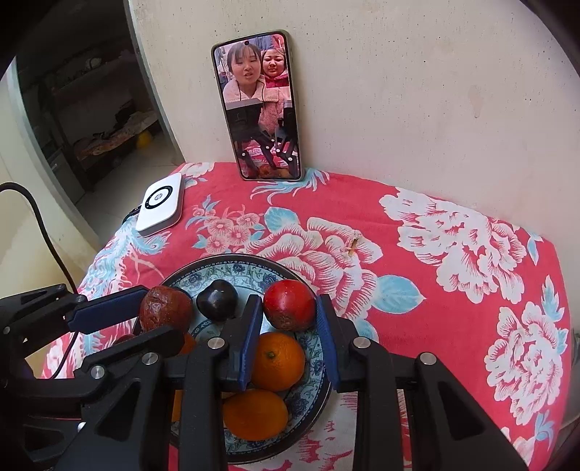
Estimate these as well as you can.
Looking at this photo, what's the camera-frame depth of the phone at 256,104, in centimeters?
The camera is 18.2 cm from the phone at 256,104.
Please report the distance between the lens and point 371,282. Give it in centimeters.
It's about 15.3 cm away.
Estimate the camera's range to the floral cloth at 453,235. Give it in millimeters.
The depth is 166 mm.
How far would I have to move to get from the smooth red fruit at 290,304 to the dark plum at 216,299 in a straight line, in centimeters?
Around 5.1 cm, point to point.
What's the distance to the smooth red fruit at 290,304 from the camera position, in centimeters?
It's about 11.2 cm away.
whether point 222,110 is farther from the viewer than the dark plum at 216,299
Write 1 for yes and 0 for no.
1
